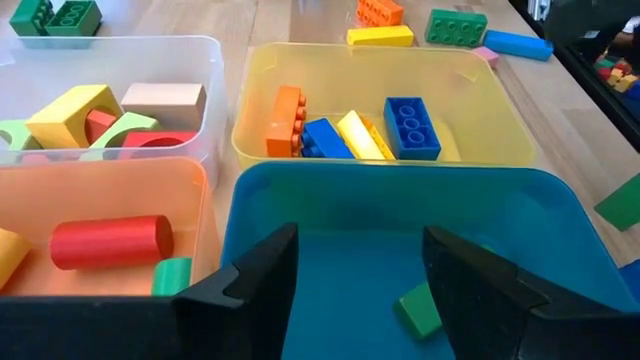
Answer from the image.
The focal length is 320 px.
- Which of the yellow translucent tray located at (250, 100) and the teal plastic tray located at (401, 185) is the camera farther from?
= yellow translucent tray
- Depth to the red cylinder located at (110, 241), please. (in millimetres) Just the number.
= 191
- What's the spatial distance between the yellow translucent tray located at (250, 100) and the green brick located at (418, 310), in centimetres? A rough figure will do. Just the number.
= 18
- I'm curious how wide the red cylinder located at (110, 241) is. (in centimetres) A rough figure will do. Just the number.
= 3
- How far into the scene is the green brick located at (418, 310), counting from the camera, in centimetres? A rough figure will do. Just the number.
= 19
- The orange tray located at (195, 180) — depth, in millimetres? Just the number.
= 189
